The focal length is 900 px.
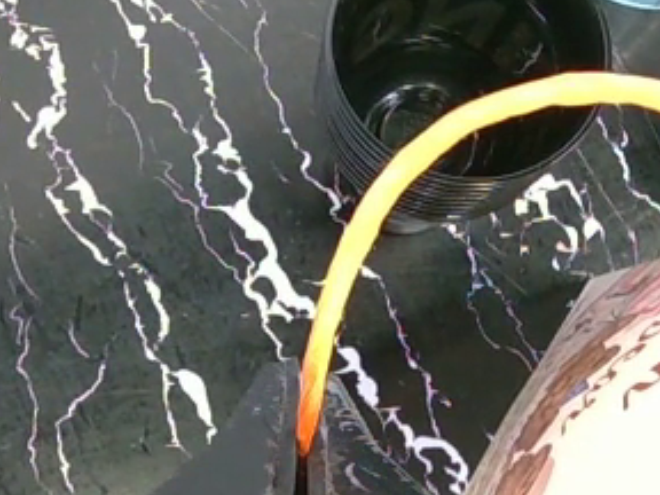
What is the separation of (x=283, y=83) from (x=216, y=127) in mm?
37

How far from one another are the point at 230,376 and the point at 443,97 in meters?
0.149

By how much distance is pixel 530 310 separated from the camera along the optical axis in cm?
40.6

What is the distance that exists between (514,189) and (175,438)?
7.43 inches

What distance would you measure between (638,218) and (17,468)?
0.984 ft

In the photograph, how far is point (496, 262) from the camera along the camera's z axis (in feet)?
1.340

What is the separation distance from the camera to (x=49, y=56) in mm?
407

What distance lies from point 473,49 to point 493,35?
13 millimetres

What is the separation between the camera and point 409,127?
36.7 centimetres

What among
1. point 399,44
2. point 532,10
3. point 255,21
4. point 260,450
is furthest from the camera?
point 255,21

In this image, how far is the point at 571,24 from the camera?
0.291 m

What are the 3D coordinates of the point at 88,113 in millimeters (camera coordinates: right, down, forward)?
(-109, -60, 404)

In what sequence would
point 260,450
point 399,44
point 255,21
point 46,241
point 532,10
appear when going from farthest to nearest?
point 255,21 → point 46,241 → point 399,44 → point 532,10 → point 260,450

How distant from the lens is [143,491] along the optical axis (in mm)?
89

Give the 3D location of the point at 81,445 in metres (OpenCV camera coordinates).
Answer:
(-0.107, 0.085, 0.379)

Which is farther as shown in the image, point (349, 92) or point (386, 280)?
point (386, 280)

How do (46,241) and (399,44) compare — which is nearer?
(399,44)

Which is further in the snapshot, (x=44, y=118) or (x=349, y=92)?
(x=44, y=118)

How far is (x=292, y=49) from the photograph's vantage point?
0.418 meters

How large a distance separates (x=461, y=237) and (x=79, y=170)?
17.5 centimetres

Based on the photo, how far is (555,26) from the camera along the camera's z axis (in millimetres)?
299

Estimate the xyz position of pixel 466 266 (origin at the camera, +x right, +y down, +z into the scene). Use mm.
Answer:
(62, 9, 407)

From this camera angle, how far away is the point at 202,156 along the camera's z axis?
405 millimetres
